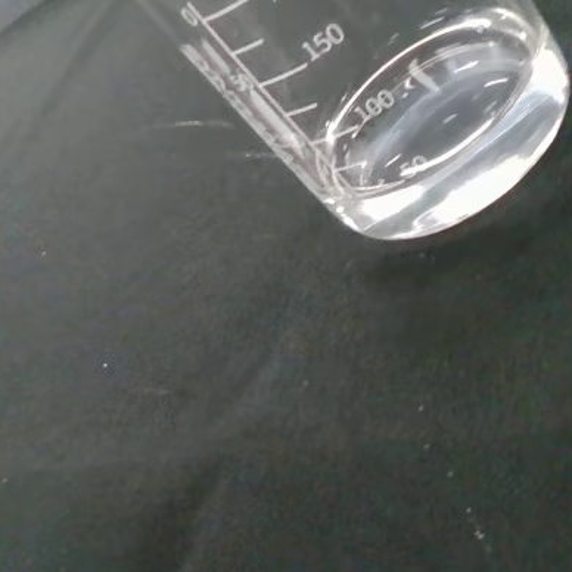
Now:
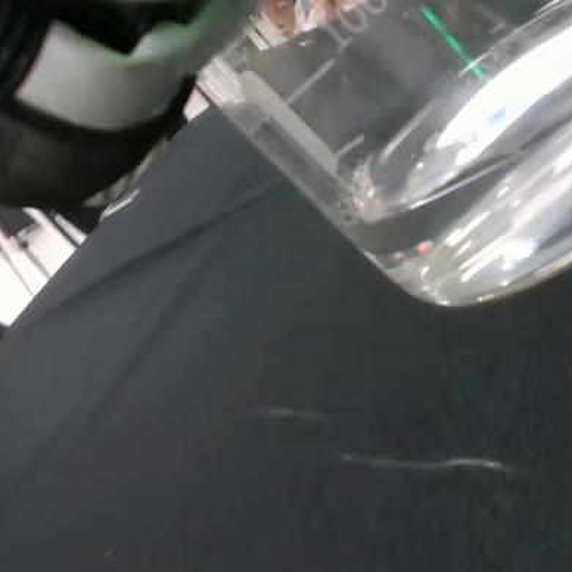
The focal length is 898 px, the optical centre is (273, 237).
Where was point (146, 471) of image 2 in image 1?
[69, 184]
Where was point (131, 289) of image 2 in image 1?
[53, 25]
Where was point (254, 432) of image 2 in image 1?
[163, 144]
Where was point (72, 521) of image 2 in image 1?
[6, 231]
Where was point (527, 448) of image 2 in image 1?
hidden
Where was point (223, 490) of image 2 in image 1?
[135, 193]
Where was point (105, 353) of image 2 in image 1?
[30, 86]
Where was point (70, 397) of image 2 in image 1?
out of view
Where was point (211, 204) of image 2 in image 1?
out of view
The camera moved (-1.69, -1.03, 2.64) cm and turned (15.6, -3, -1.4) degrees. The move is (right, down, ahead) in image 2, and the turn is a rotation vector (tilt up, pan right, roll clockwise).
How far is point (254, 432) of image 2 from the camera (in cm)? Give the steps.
Same point in image 1: (163, 144)
Lens distortion: small
With the camera's turn undone = (163, 144) rotated by (-15.6, 3, 1.4) degrees = (209, 388)
Parallax in x = 209 − 254 = -45 px
Pixels from centre = 209 − 273 = -64 px
Depth = (focal length × move right − pixels from centre × move ahead) ÷ parallax = (898 × (-1.69) − (-64) × 2.64) ÷ (-45) = (-1517.62 − (-168.96)) ÷ (-45) = -1348.66 ÷ (-45) = 30.0 cm
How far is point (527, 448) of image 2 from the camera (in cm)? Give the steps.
Same point in image 1: hidden, so can't triangulate
Estimated depth ≈ 20.9 cm
